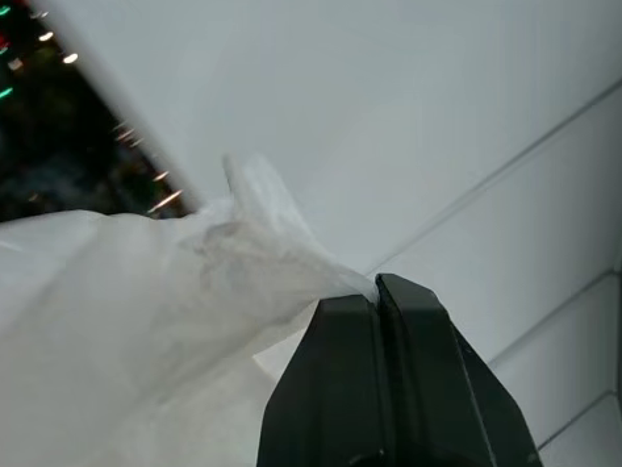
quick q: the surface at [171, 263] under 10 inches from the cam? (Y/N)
Y
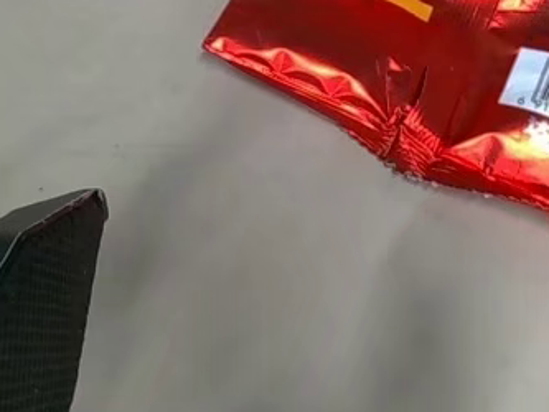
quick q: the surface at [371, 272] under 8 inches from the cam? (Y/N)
Y
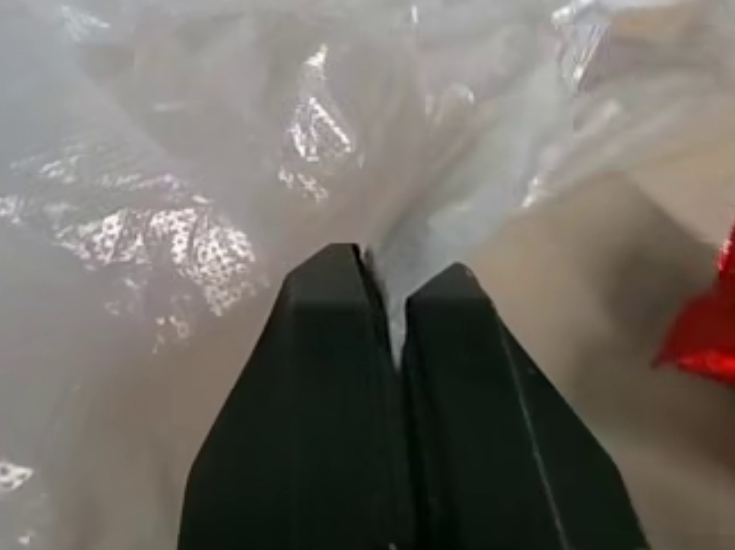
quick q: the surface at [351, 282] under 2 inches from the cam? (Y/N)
N
